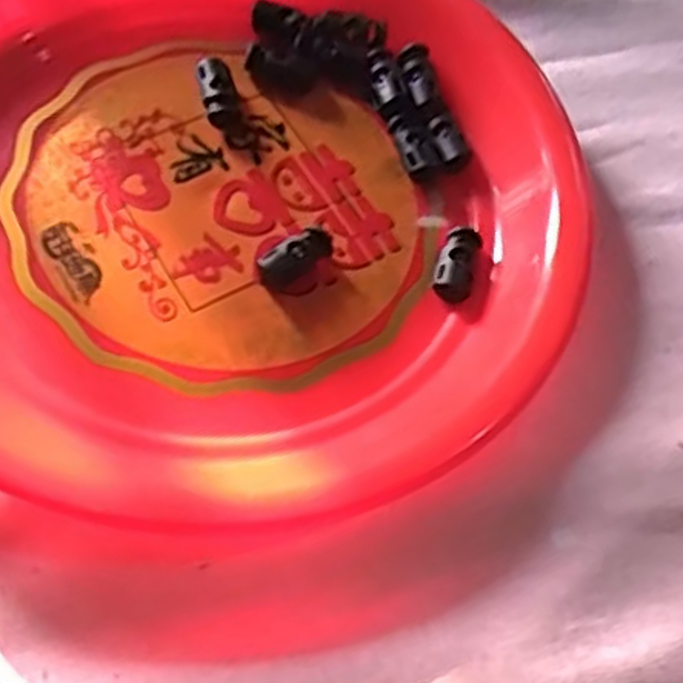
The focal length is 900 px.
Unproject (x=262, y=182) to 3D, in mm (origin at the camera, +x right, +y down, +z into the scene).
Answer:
(-29, -58, 337)

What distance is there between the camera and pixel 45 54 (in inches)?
13.77

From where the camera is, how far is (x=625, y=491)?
0.940 feet

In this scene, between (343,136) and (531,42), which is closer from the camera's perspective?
(343,136)

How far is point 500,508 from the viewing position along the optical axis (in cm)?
27.6

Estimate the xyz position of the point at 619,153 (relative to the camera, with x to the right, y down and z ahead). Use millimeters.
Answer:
(110, -73, 363)

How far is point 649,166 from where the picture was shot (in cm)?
36.0

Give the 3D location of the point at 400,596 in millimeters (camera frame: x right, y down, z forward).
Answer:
(18, 79, 271)

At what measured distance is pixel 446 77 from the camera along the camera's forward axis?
1.184 ft

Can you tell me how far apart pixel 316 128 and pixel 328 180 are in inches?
0.97

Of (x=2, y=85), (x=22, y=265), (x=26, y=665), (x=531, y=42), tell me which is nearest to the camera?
(x=26, y=665)

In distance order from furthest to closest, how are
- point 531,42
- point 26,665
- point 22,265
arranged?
point 531,42 → point 22,265 → point 26,665

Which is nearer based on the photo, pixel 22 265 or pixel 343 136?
pixel 22 265

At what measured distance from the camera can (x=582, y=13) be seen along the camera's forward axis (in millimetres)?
402

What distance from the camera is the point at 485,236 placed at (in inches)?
13.27

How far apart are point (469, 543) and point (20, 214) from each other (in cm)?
19.1

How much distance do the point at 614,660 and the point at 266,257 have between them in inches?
6.81

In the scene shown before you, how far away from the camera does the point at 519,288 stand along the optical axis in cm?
31.4

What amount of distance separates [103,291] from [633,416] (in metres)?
0.18

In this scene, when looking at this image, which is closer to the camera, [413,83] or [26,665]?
[26,665]

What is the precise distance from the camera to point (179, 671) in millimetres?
254

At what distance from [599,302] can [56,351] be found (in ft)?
0.61

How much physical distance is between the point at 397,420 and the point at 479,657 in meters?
0.08
